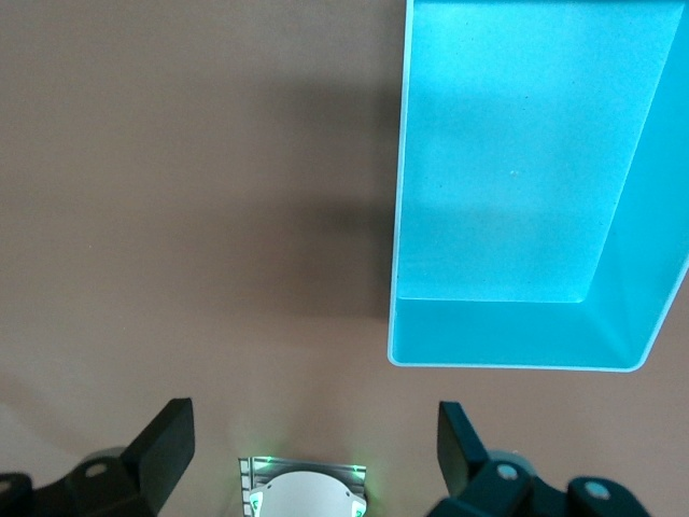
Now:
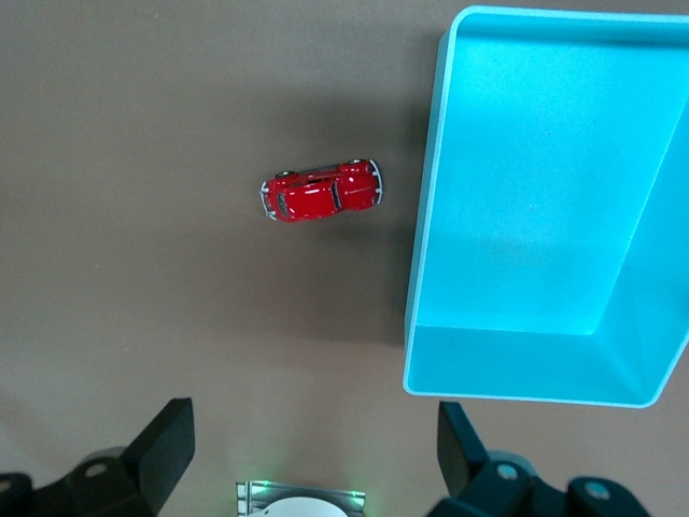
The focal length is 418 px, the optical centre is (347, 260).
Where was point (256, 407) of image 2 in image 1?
[253, 386]
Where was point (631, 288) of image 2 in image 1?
[617, 252]
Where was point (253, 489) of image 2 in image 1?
[256, 465]
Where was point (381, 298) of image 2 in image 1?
[368, 274]
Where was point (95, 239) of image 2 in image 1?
[83, 227]
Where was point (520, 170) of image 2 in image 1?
[499, 137]
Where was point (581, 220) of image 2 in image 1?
[565, 185]
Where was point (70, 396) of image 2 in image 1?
[74, 382]
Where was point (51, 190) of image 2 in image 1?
[36, 180]
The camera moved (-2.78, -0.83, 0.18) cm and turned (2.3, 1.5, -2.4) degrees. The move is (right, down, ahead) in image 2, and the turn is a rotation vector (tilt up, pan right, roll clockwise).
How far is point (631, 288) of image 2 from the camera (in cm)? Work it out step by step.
In image 1: (617, 252)
Lens distortion: small
Corrected for the turn = (617, 252) rotated by (-2.3, -1.5, 2.4) degrees = (602, 280)
Parallax in x = 602 - 631 = -29 px
Pixels from centre = 602 - 347 = 255 px
Depth = (focal length * move right - pixels from centre * move ahead) / parallax = (418 * (-2.78) - 255 * 0.18) / (-29) = (-1162.04 - 45.9) / (-29) = -1207.94 / (-29) = 41.7 cm
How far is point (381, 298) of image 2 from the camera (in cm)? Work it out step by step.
In image 1: (368, 274)
Lens distortion: small
Corrected for the turn = (368, 274) rotated by (-2.3, -1.5, 2.4) degrees = (356, 291)
Parallax in x = 356 - 381 = -25 px
Pixels from centre = 356 - 347 = 9 px
Depth = (focal length * move right - pixels from centre * move ahead) / parallax = (418 * (-2.78) - 9 * 0.18) / (-25) = (-1162.04 - 1.62) / (-25) = -1163.66 / (-25) = 46.5 cm
